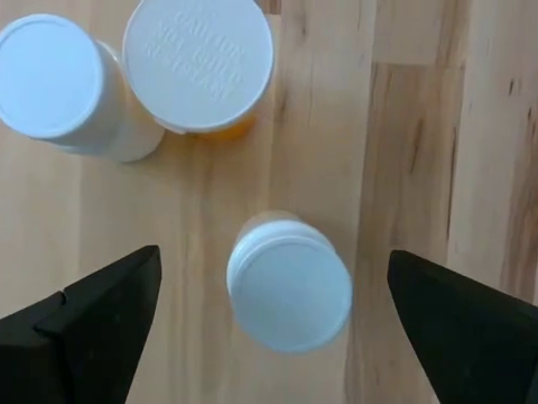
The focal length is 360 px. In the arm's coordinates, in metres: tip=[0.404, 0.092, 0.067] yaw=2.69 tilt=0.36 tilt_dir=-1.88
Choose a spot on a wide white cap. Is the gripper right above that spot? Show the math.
Wide white cap: pixel (288, 276)
Going straight down, the gripper lands at: (281, 268)
Error right in the image ≈ 0.002 m
Error up in the image ≈ -0.001 m
Image right, in the arm's axes = (cos(yaw), sin(yaw)) = (cos(2.69), sin(2.69)) = (-0.900, 0.436)
Image up, in the arm's axes = (-sin(yaw), cos(yaw)) = (-0.436, -0.900)
Move = error right × image right + error up × image up = 0.002 × (-0.900, 0.436) + (-0.001) × (-0.436, -0.900) = (-0.001, 0.002) m
New position = tip + move = (0.404, 0.092) + (-0.001, 0.002) = (0.403, 0.094) m
Length of the move = √((-0.001)² + 0.002²) = 0.002 m
Lined up (within 0.02 m)? 0.002 < 0.02, so yes
